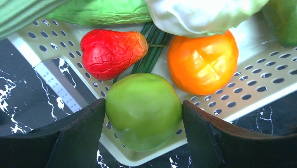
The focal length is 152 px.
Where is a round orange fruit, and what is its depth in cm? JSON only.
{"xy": [203, 63], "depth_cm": 14.8}
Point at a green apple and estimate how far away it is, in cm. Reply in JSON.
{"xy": [143, 112], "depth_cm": 11.9}
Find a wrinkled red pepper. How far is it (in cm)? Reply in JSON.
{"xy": [108, 52], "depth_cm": 15.8}
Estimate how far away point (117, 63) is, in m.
0.164
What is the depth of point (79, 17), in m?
0.160
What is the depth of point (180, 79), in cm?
16.2
